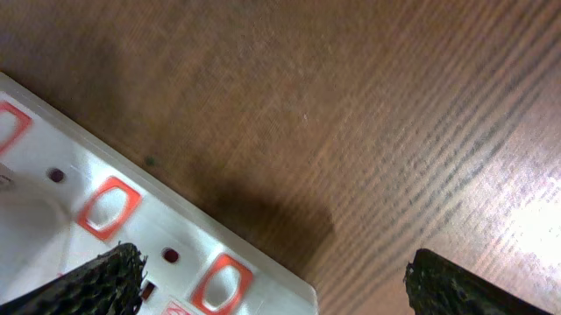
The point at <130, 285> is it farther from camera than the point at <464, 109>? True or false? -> false
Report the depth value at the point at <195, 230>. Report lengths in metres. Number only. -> 0.114
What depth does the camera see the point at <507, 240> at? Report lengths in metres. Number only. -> 0.125
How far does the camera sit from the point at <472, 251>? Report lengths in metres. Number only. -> 0.127
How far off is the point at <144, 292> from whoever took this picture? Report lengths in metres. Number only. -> 0.110
